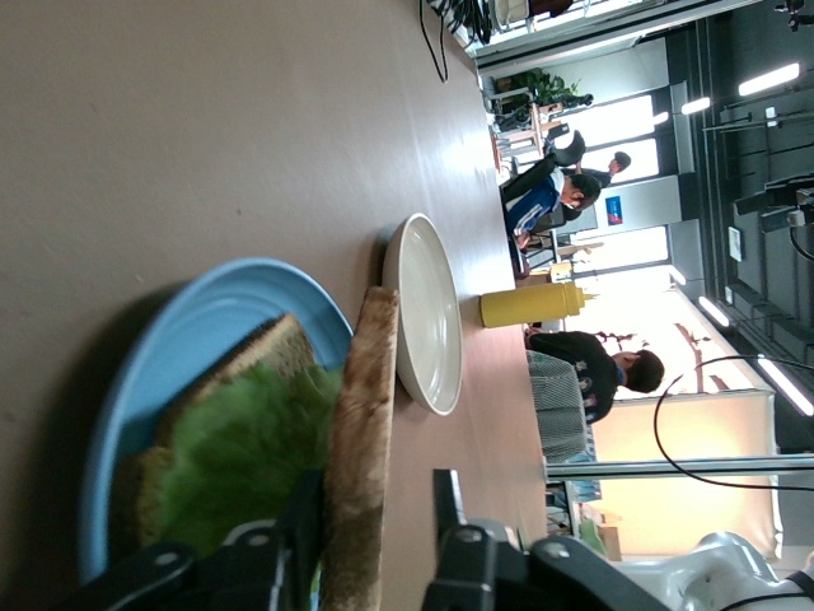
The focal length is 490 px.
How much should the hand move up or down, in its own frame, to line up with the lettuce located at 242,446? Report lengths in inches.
0.4 inches up

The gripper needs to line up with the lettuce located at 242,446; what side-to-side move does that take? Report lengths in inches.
2.1 inches to the left

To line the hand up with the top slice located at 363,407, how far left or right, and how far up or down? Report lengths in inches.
0.2 inches to the left, 1.3 inches up

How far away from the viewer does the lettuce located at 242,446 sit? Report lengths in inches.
7.3 inches

